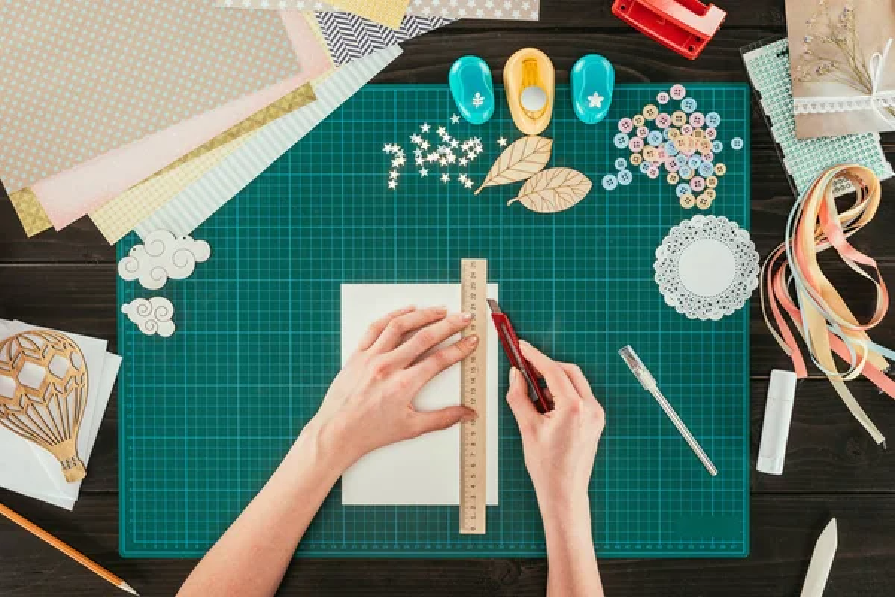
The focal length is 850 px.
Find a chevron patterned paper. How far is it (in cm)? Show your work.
Location: (367, 33)
Opposite edges: (324, 38), (452, 21)
Size in the image = sqrt((452 - 324)^2 + (38 - 21)^2) = 129 px
Physical size: about 12.1 cm
Distance from the camera = focal length * physical size / size in the image = 850 * 12.1 / 129 = 79.7 cm
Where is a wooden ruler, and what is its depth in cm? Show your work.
Location: (475, 400)
Opposite edges: (472, 532), (478, 260)
Size in the image = sqrt((478 - 472)^2 + (532 - 260)^2) = 272 px
Physical size: about 25.8 cm
Distance from the camera = focal length * physical size / size in the image = 850 * 25.8 / 272 = 80.6 cm
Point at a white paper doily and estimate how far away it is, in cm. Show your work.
Location: (706, 267)
Opposite edges: (680, 312), (733, 223)
Size in the image = sqrt((733 - 680)^2 + (312 - 223)^2) = 104 px
Physical size: about 9.8 cm
Distance from the camera = focal length * physical size / size in the image = 850 * 9.8 / 104 = 80.1 cm
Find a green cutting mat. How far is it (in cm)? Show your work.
Location: (422, 236)
Opposite edges: (127, 361), (745, 312)
Size in the image = sqrt((745 - 127)^2 + (361 - 312)^2) = 620 px
Physical size: about 59.1 cm
Distance from the camera = focal length * physical size / size in the image = 850 * 59.1 / 620 = 81.0 cm
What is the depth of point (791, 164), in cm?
79.8
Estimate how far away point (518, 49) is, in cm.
79.5
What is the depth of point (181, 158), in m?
0.796
